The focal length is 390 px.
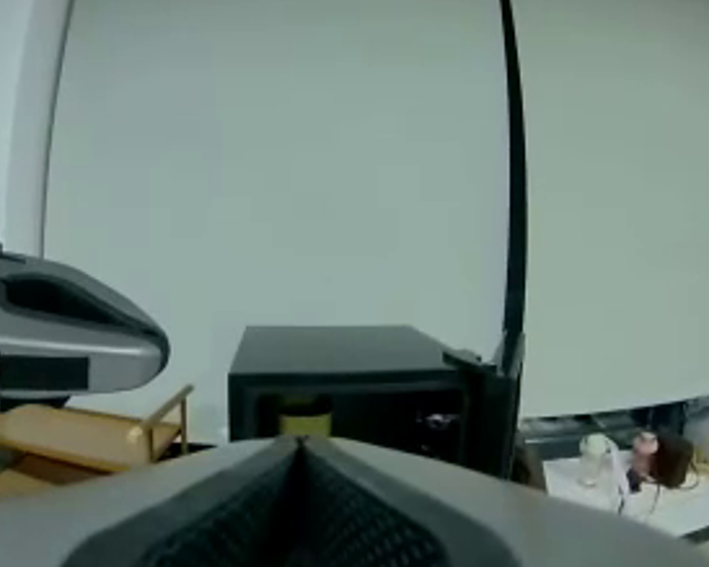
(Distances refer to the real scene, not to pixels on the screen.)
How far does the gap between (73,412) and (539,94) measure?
1.993 meters

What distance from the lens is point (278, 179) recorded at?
125.8 cm

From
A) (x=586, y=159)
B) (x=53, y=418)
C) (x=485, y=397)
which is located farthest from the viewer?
(x=586, y=159)

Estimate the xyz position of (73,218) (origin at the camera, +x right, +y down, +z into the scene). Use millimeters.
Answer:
(-1044, -228, 1222)

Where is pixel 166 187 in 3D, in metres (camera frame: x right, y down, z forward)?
(-0.652, -0.331, 1.236)

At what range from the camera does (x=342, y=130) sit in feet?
4.117

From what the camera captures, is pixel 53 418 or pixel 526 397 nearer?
pixel 53 418

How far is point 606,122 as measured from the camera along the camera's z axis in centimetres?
128.9

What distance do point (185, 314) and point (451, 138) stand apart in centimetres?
110.8

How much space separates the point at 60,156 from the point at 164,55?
56.3 cm

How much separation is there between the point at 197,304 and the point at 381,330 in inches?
28.37

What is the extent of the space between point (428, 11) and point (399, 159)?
22.76 inches

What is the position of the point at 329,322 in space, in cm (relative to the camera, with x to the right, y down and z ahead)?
(-8.1, 13.2, 131.5)

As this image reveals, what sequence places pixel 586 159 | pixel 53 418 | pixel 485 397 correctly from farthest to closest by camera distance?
pixel 586 159, pixel 53 418, pixel 485 397

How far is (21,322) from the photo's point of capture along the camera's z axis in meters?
0.132

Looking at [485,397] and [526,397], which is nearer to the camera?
[485,397]

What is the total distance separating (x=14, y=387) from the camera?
0.127 m

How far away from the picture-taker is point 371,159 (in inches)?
50.01

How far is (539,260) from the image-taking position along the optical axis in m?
1.320

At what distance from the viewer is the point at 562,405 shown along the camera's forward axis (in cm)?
137.8

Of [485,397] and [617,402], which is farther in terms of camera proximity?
[617,402]

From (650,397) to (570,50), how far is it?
138.0cm

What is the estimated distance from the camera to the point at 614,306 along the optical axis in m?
1.350
